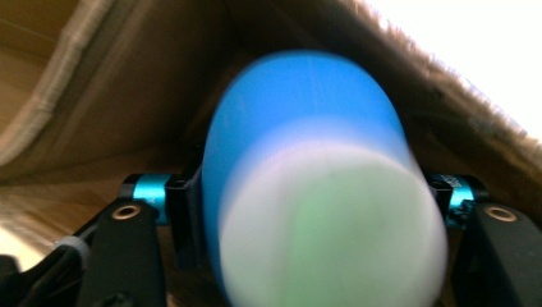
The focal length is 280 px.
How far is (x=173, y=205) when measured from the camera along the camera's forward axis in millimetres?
82

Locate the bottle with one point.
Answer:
(307, 160)

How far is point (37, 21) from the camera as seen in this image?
16.0cm

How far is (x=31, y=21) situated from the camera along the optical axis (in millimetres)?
157

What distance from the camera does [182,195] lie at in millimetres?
82

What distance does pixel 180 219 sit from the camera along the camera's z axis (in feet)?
0.274

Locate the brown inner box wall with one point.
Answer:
[128,77]
